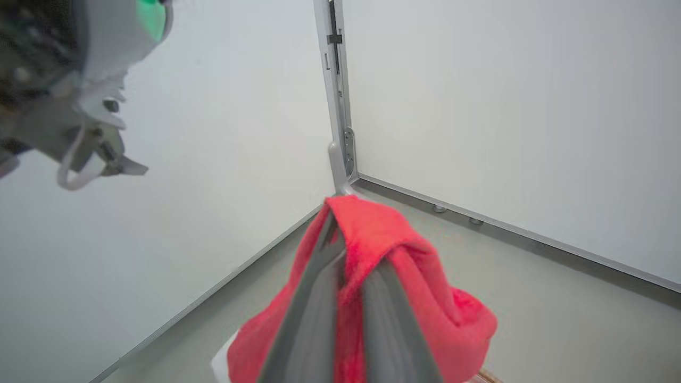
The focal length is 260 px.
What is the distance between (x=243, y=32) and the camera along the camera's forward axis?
17.91 inches

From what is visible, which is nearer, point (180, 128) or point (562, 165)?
point (180, 128)

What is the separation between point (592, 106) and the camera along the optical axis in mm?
425

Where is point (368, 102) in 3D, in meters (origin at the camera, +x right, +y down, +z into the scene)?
(0.079, -0.244, 0.726)

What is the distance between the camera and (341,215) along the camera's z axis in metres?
0.097

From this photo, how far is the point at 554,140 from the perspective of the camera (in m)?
0.488

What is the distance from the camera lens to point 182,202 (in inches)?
18.57

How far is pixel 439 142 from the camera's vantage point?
648mm

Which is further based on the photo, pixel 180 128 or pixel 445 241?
pixel 445 241

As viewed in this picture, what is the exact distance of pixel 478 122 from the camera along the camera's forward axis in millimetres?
563

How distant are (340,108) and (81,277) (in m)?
0.685

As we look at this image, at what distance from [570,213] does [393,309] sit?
26.04 inches

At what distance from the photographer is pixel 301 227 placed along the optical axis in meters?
0.821

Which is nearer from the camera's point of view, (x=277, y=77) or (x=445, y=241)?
(x=277, y=77)

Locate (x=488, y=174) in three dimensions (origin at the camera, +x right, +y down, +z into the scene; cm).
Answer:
(34.6, -3.7, 60.5)

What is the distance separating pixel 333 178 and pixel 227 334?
0.469 meters

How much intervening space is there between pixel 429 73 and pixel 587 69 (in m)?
0.274
